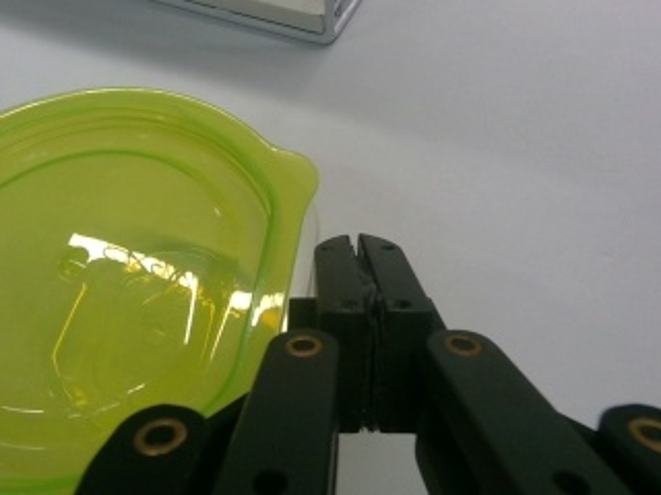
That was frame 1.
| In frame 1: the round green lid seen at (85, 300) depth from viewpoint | 15.9 centimeters. |
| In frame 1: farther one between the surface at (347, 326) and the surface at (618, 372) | The surface at (618, 372). |
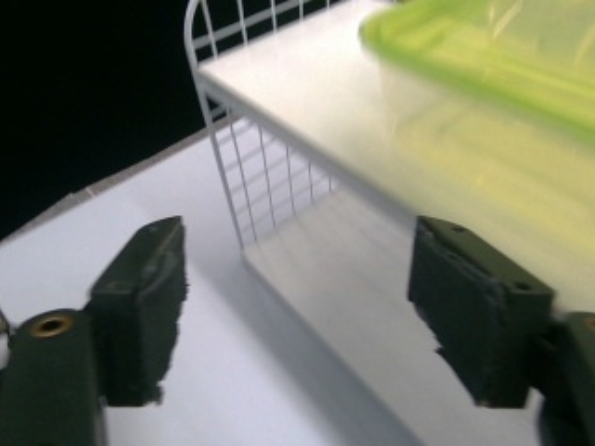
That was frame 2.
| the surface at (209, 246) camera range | 41.3 centimeters. |
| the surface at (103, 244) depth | 42.3 centimeters. |
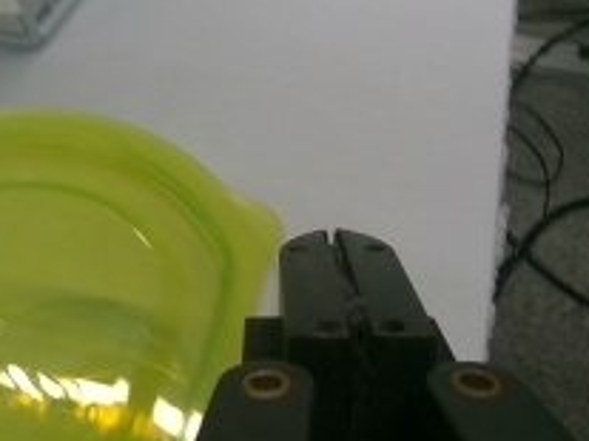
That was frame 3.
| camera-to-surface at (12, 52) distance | 25.5 centimeters. |
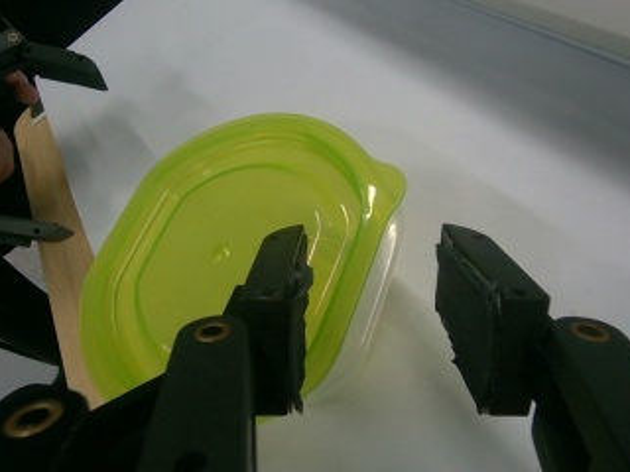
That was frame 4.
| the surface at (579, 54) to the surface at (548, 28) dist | 1.9 centimeters. |
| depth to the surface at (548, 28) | 18.8 centimeters. |
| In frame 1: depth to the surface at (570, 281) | 16.8 centimeters. |
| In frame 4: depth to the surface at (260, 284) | 7.9 centimeters. |
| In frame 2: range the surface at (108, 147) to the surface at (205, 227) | 90.4 centimeters. |
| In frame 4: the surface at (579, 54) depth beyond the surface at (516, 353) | 11.0 centimeters. |
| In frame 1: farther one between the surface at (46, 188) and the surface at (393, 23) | The surface at (393, 23). |
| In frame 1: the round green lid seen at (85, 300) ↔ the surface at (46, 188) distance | 5.2 centimeters. |
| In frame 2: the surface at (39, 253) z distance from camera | 41.9 centimeters. |
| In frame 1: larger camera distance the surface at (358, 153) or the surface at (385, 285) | The surface at (358, 153). |
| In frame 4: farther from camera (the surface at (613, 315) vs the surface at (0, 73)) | The surface at (0, 73). |
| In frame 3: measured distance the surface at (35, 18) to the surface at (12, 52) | 1.8 centimeters. |
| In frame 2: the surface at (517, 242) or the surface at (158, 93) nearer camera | The surface at (517, 242). |
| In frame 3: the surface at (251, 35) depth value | 26.7 centimeters. |
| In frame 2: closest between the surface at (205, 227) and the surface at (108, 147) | The surface at (205, 227). |
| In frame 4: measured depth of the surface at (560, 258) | 15.0 centimeters. |
